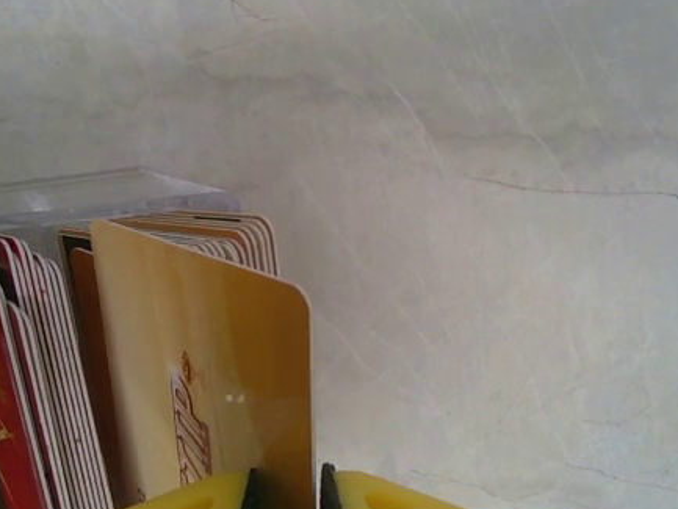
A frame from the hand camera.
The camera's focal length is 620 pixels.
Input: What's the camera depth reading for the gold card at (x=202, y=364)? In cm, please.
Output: About 9.7cm
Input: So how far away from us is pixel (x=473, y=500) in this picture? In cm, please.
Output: About 19.6cm
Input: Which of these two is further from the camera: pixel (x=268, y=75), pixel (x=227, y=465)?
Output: Pixel (x=268, y=75)
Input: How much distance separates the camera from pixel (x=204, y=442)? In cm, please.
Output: About 10.1cm
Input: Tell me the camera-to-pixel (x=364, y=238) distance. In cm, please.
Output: About 17.2cm
